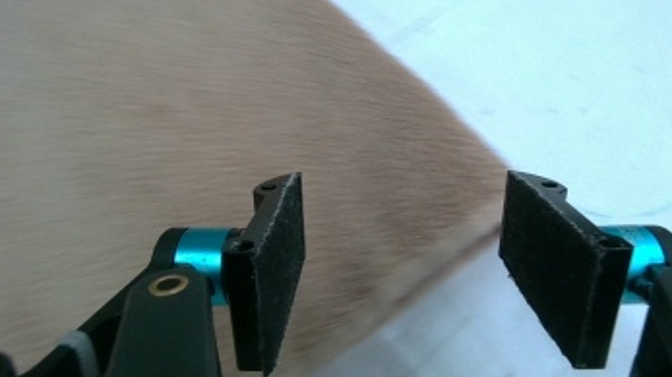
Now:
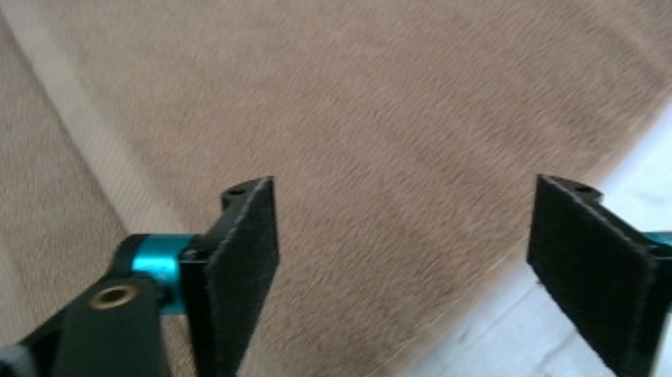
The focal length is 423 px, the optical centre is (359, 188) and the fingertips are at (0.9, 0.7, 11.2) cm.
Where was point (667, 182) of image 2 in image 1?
[618, 196]
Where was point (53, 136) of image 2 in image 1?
out of view
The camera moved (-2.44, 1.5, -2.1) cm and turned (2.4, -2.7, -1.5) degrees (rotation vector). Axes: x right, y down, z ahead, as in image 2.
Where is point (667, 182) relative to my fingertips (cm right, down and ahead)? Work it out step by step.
In image 1: (618, 196)
Lens distortion: small
Corrected for the turn = (618, 196) rotated by (-2.4, 2.7, 1.5) degrees = (646, 222)
Disparity in y = 222 − 182 = 40 px
Pixels from centre = 222 − 188 = 34 px
Depth = (focal length × move down − pixels from centre × move ahead) ÷ disparity = (423 × 1.5 − 34 × (-2.1)) ÷ 40 = (634.5 − (-71.4)) ÷ 40 = 705.9 ÷ 40 = 17.6 cm
Right of the camera ≈ 13.0 cm
Down from the camera ≈ -0.3 cm
Offset = (right, down, depth) − fingertips = (13.0, -0.3, 17.6) − (0.9, 0.7, 11.2) = (12.1, -1.0, 6.4) cm
Would the fingertips close on that exact spot? no
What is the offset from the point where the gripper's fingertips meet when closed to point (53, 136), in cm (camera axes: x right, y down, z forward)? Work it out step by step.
In image 1: out of view, so can't triangulate
Depth by eye ≈ 21.0 cm
Right of the camera ≈ -15.4 cm
Down from the camera ≈ -2.7 cm
Offset = (right, down, depth) − fingertips = (-15.4, -2.7, 21.0) − (0.9, 0.7, 11.2) = (-16.3, -3.4, 9.8) cm
Would the fingertips close on that exact spot? no
